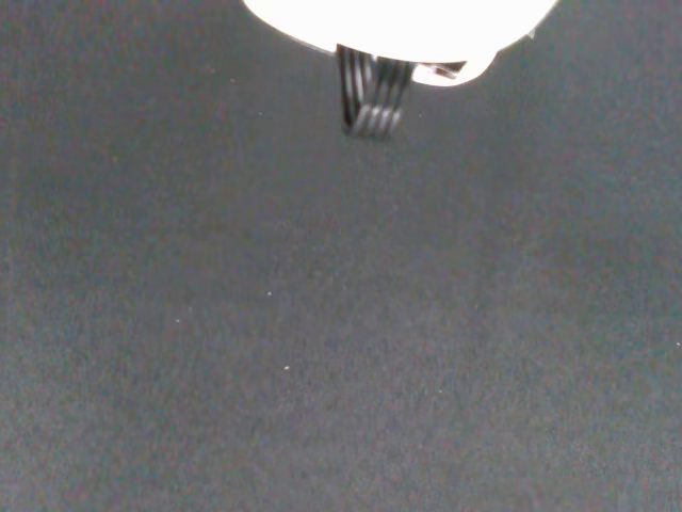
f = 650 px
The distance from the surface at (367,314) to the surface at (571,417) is 3.5 inches.
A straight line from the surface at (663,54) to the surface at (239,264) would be 6.9 inches long.
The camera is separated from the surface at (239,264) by 9.6 inches.
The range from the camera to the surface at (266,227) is 9.6 inches.
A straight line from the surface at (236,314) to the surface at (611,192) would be 5.8 inches long.
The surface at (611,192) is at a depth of 9.7 inches.
